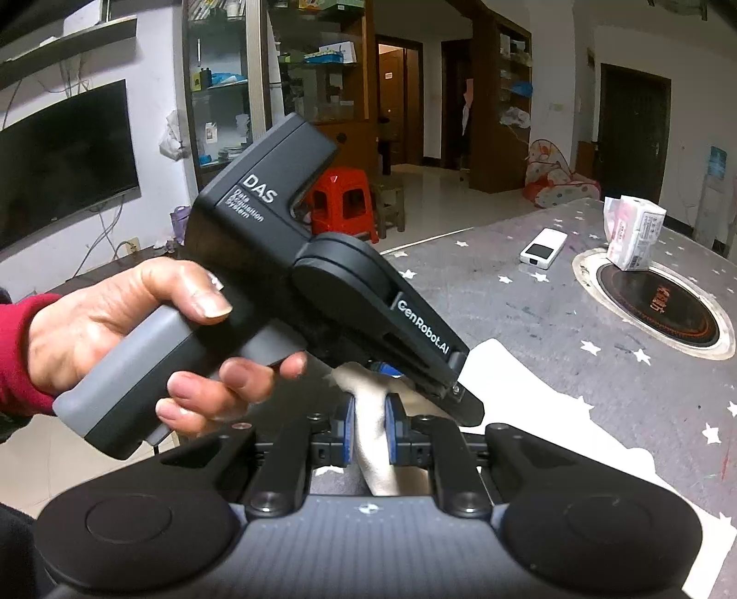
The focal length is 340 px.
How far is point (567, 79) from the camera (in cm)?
277.8
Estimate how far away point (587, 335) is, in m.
0.313
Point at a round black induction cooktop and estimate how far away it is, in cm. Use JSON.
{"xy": [658, 302], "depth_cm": 37.6}
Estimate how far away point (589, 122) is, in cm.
320.9
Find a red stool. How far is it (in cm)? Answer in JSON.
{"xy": [341, 194], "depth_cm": 194.4}
